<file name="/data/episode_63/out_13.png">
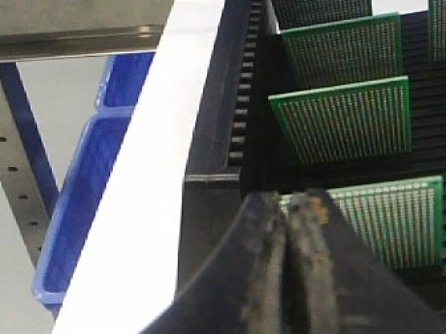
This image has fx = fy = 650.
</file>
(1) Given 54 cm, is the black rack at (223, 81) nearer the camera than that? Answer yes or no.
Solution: yes
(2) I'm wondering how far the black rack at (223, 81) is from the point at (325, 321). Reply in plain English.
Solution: Going straight from the point at (325, 321) to the black rack at (223, 81) covers 20.8 cm.
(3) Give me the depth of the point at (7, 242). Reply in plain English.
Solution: Seen from the camera, the point at (7, 242) lies at a depth of 148.1 cm.
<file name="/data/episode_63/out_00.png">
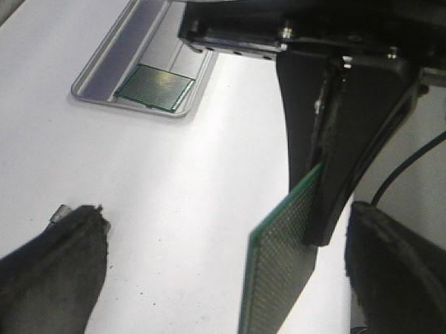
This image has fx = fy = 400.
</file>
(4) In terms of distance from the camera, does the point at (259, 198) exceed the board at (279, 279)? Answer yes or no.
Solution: yes
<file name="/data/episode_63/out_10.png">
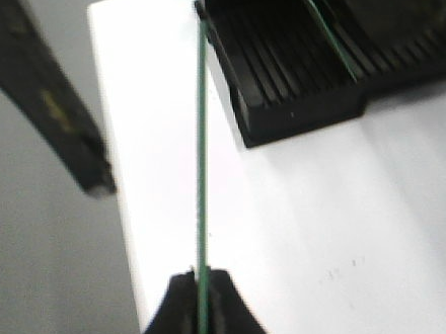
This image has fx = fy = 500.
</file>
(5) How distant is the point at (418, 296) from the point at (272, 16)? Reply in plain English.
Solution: The estimated distance from the point at (418, 296) to the point at (272, 16) is 26.5 cm.
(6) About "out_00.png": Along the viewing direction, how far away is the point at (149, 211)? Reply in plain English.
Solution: The point at (149, 211) has a depth from the camera of 39.0 cm.
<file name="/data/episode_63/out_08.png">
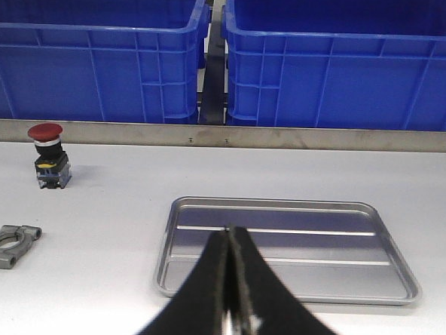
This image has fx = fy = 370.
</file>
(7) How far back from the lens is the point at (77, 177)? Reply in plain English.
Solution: The estimated depth of the point at (77, 177) from the camera is 50.1 cm.
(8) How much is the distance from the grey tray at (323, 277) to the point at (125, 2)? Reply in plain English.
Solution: The estimated distance from the point at (125, 2) to the grey tray at (323, 277) is 66.9 cm.
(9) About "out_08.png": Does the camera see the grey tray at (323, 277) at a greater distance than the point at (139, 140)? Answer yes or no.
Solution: no
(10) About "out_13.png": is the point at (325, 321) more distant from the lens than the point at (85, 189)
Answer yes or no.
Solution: no
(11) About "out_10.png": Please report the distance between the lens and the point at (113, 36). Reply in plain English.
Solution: The distance between the lens and the point at (113, 36) is 50.1 cm.
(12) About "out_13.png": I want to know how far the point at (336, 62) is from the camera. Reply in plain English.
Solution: The camera's distance to the point at (336, 62) comes out to 34.7 cm.
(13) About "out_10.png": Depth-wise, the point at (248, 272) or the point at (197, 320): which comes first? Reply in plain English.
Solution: From the camera's viewpoint, the closer of the point at (248, 272) and the point at (197, 320) is the point at (197, 320).
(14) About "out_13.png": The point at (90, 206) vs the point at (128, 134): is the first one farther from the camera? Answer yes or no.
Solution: yes
